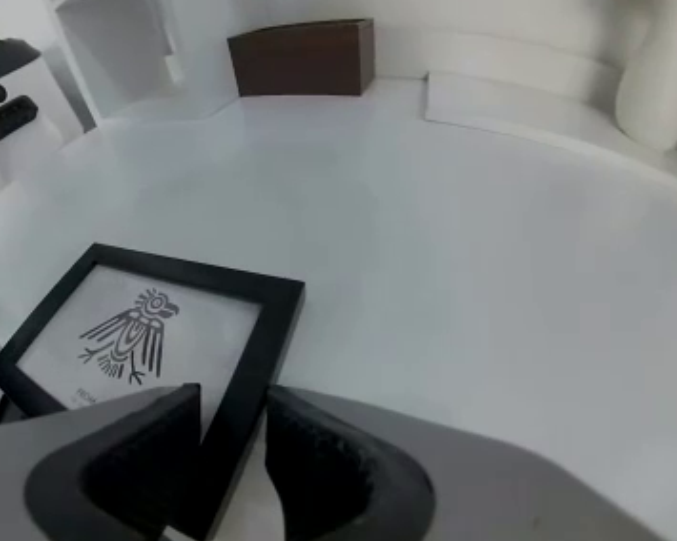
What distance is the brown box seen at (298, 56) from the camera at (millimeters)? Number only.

342

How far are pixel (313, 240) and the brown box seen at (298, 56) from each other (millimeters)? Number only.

321

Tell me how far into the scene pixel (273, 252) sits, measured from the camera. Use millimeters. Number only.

176

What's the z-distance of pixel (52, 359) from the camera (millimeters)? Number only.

101

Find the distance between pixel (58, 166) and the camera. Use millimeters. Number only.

285

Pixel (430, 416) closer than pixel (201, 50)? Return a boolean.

True

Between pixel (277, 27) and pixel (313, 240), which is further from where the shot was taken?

pixel (277, 27)

